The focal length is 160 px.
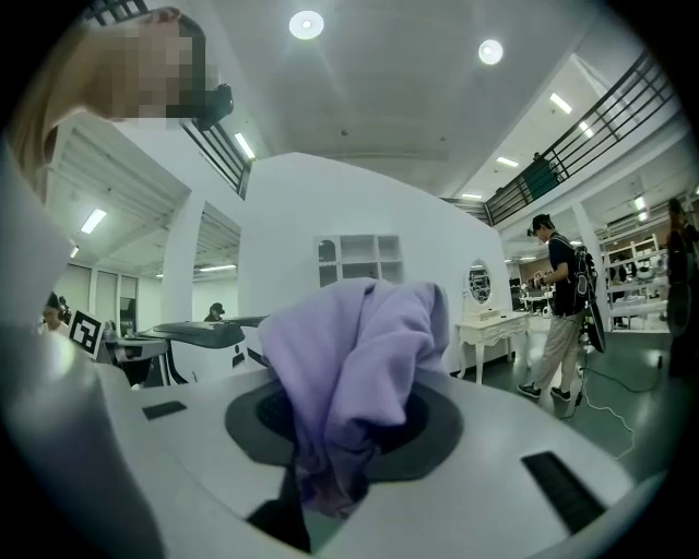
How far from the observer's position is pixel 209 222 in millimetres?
2517

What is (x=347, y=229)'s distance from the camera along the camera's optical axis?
2196 millimetres

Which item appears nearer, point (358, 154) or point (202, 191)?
point (202, 191)

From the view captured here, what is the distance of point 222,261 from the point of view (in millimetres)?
3946

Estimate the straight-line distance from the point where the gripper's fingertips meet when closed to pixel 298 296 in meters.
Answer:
2.049

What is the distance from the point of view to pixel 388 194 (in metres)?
2.294

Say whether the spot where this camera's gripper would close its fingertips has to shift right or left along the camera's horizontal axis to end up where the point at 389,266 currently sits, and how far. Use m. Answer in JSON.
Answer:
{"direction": "right", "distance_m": 0.532}

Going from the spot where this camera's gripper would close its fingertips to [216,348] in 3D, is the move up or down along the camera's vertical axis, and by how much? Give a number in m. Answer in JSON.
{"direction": "down", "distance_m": 0.344}

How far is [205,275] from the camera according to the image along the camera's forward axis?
4.991m

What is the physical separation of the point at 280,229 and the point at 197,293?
6.000m

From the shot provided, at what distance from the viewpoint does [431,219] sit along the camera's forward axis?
2.225 metres

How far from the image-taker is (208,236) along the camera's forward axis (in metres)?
2.948

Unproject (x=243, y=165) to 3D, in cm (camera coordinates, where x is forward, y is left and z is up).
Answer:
(244.3, 194.9, 210.8)

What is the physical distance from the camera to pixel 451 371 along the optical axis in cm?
184.4

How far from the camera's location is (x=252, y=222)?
2264 millimetres

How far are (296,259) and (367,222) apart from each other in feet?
3.583

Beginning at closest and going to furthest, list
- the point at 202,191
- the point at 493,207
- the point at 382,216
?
the point at 202,191 → the point at 382,216 → the point at 493,207

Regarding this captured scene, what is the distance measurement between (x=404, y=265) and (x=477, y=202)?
16.650 feet

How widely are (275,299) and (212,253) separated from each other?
3.190 m

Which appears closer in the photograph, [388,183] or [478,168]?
[388,183]

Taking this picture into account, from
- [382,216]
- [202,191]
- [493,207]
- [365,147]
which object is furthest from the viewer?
[365,147]

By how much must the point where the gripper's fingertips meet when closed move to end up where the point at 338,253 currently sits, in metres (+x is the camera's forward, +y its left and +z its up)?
(1.663, 0.092, 0.312)

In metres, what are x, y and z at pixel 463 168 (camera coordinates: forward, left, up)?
(4.747, -4.341, 4.072)

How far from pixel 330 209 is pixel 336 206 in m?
0.099

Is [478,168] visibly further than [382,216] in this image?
Yes

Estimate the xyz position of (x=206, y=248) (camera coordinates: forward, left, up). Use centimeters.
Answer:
(340.1, 352.7, 74.0)

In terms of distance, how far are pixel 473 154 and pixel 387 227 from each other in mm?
5398
